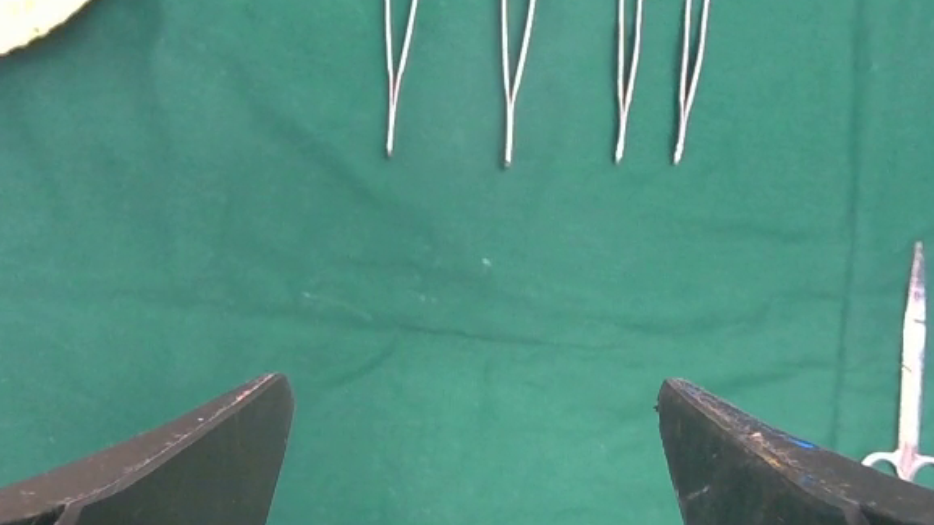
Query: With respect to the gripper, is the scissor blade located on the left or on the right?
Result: Hmm, right.
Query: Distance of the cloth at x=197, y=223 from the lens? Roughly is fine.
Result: Roughly 269 mm from the viewpoint.
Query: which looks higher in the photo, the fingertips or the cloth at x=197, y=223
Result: In the photo, the cloth at x=197, y=223 appears higher than the fingertips.
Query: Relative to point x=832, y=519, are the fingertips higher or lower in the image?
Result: In the image, the fingertips appear higher than point x=832, y=519.
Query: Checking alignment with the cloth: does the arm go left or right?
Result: Left, that's it.
